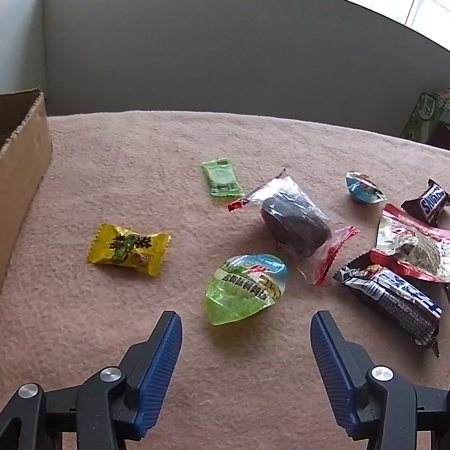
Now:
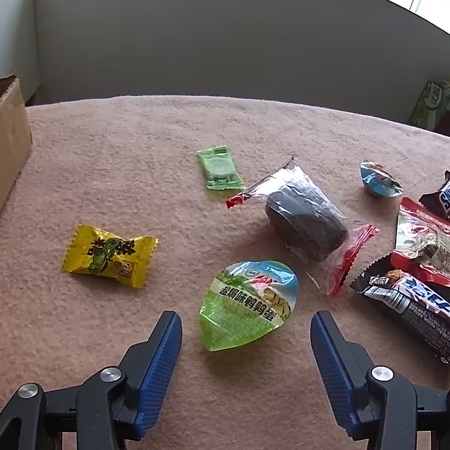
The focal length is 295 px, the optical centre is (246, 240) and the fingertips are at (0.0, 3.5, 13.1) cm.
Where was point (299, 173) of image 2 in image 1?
[290, 182]
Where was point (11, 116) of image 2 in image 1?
[37, 126]
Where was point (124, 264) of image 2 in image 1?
[142, 255]
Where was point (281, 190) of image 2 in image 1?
[274, 196]
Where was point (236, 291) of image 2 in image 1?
[235, 278]
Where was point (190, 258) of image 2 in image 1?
[197, 253]
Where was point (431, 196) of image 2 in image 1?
[412, 202]
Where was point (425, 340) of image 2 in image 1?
[400, 323]
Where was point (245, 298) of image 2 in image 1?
[243, 283]
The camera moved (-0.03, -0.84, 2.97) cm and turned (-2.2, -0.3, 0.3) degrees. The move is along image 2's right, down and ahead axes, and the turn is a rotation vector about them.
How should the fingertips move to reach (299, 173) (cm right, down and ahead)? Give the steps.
Same point in image 1: (290, 182)
Lens distortion: small
Without the rotation = (290, 182) rotated by (2.2, 0.3, -0.3) degrees = (292, 170)
Disparity in x = 292 - 299 = -7 px, too small to triangulate
Estimated depth: about 16.2 cm
Right of the camera: about 3.0 cm
Down from the camera: about -3.8 cm
Offset = (right, down, depth) - fingertips = (3.0, -3.8, 16.2) - (0.0, 3.5, 13.1) = (3.0, -7.3, 3.1) cm
Between the fingers? no
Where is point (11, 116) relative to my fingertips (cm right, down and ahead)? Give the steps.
Same point in image 1: (37, 126)
Lens distortion: too large to triangulate
Estimated depth: about 13.4 cm
Right of the camera: about -15.4 cm
Down from the camera: about -8.2 cm
Offset = (right, down, depth) - fingertips = (-15.4, -8.2, 13.4) - (0.0, 3.5, 13.1) = (-15.4, -11.7, 0.3) cm
Between the fingers? no
